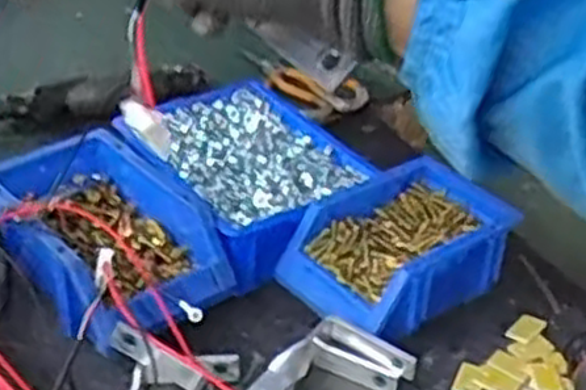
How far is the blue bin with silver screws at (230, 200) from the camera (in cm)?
75.9
